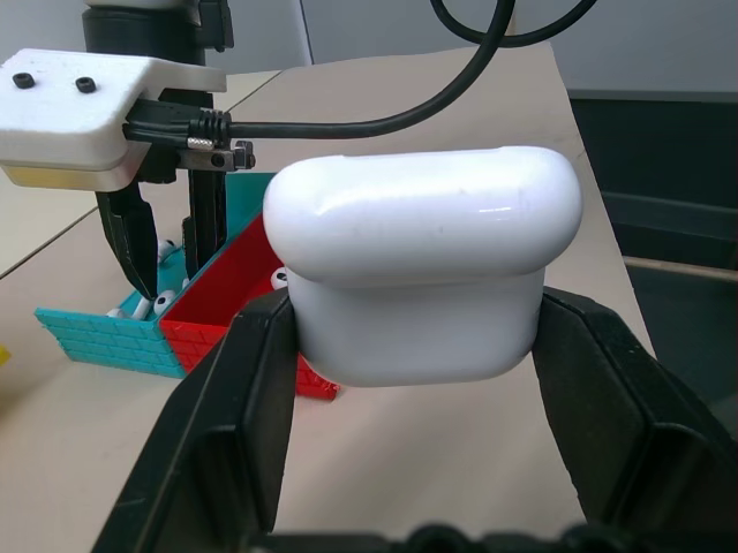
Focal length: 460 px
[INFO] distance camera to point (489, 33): 14.3 cm
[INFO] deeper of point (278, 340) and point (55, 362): point (55, 362)
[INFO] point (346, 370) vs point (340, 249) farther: point (346, 370)
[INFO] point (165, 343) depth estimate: 18.2 cm
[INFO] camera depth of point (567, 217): 6.9 cm
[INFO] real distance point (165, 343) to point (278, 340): 12.3 cm
